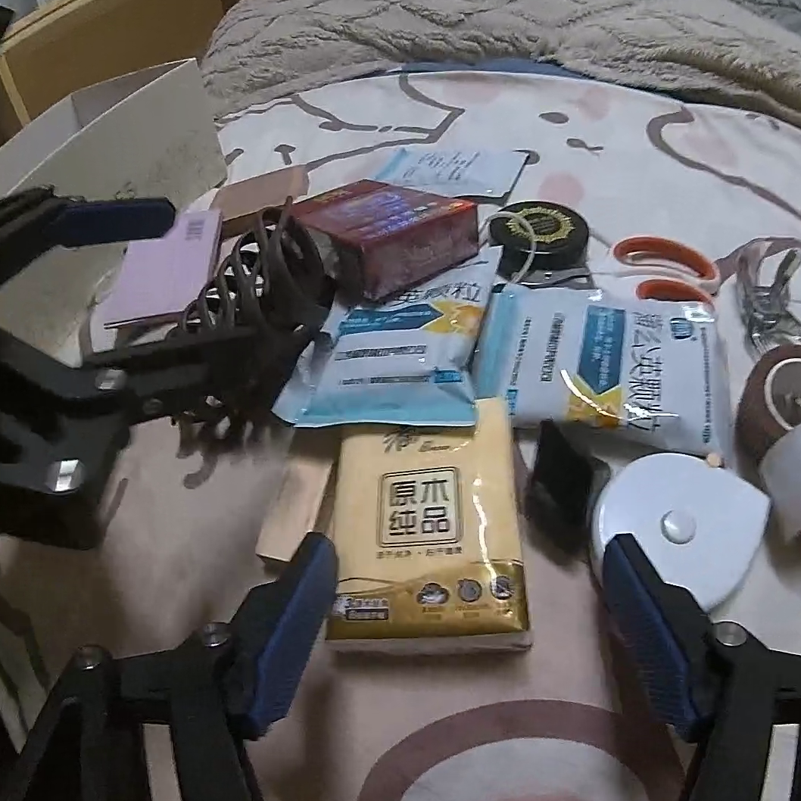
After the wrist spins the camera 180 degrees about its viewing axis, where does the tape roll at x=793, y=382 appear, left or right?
left
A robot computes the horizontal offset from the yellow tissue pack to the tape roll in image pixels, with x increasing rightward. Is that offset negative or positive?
positive
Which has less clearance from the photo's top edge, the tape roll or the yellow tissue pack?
the tape roll
